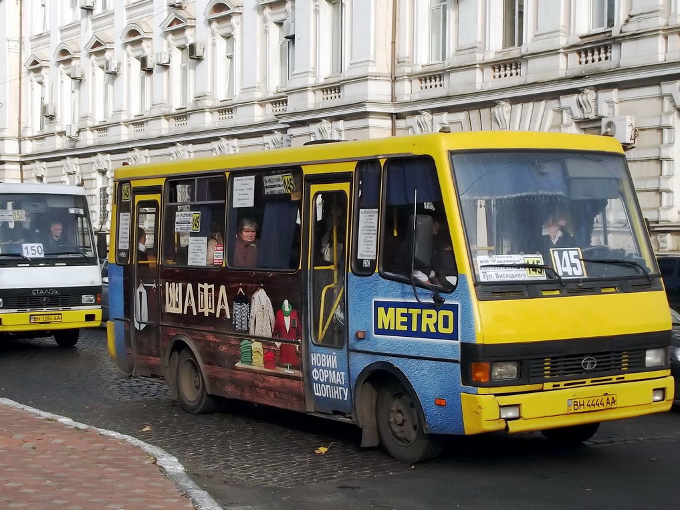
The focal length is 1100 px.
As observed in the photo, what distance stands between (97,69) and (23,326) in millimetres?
26345

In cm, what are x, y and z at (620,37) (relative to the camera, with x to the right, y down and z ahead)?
(566, -440, 2206)

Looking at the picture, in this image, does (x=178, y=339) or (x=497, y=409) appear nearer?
(x=497, y=409)

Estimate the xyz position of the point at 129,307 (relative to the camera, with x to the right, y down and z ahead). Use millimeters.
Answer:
(-2407, 604, 12610)

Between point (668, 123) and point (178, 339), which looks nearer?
point (178, 339)

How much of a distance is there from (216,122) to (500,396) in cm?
2811

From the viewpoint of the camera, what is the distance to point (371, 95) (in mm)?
27632

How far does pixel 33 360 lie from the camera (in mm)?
16999

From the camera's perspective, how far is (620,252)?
8.61 metres

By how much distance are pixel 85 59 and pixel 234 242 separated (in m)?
33.9

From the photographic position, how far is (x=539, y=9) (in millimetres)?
24144

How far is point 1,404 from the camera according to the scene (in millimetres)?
11449

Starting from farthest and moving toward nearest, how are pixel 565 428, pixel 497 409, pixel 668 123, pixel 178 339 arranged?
pixel 668 123, pixel 178 339, pixel 565 428, pixel 497 409

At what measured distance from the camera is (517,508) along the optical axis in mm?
7135

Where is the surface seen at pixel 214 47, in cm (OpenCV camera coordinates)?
(-400, -662, 3504)

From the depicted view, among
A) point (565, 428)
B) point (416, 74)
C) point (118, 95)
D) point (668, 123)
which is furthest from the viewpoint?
point (118, 95)

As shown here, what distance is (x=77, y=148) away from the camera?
143ft

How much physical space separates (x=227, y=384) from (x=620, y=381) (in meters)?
4.14

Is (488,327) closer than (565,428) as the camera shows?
Yes

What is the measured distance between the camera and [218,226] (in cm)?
1110

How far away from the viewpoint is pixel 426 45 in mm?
27443

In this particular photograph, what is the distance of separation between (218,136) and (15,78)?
17.6 meters

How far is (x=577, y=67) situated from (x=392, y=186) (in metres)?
15.5
